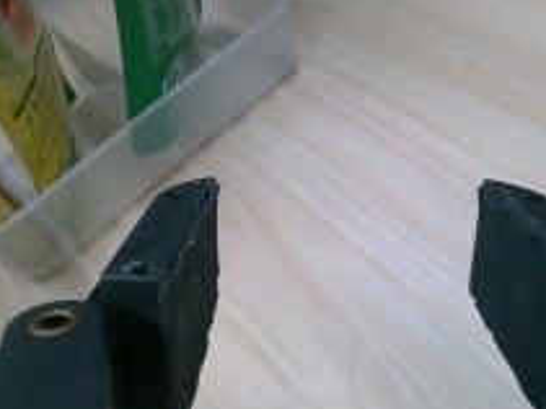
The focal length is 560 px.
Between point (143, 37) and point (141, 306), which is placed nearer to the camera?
point (141, 306)

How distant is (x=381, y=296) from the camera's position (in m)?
0.24

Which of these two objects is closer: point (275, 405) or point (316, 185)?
point (275, 405)

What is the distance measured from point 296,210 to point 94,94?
0.20 metres

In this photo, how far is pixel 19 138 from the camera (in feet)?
0.86

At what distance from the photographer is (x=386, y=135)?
0.30 meters

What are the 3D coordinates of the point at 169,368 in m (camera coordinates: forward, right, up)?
(0.074, -0.013, -0.021)

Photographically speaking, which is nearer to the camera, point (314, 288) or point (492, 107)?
point (314, 288)

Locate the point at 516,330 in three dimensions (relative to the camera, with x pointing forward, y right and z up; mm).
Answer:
(85, 37, -19)

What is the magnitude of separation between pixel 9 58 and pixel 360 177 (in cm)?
17.5

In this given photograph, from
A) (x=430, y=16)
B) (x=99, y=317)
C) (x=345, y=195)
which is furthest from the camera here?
(x=430, y=16)

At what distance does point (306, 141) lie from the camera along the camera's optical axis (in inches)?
12.53

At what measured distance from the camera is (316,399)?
0.742ft

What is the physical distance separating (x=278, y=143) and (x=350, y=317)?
0.12 meters

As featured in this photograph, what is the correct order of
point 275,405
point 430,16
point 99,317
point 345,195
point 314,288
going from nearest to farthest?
point 99,317
point 275,405
point 314,288
point 345,195
point 430,16

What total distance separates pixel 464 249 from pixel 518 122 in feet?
0.27

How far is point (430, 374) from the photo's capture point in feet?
0.72

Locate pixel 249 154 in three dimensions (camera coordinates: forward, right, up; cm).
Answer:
(32.5, -1.3, 2.9)

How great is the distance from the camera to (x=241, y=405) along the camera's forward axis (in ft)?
0.77

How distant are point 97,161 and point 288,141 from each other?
4.16 inches

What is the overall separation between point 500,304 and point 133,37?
9.09 inches

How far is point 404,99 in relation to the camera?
31.6cm

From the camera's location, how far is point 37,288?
1.007ft
